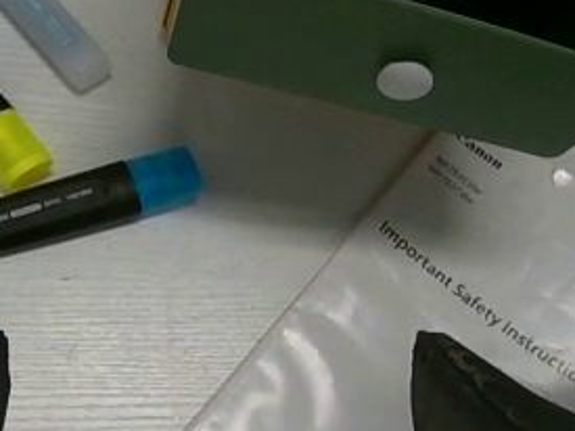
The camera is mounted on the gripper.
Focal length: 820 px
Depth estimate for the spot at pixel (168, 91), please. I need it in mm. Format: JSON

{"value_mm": 425}

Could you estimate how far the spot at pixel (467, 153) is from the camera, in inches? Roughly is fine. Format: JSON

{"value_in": 18}

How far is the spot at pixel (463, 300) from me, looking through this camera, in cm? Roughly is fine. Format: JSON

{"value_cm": 42}

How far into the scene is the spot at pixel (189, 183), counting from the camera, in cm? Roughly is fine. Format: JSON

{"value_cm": 39}

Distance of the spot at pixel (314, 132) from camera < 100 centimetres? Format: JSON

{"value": true}

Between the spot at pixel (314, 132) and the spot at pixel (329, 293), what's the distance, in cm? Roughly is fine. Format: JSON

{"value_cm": 9}

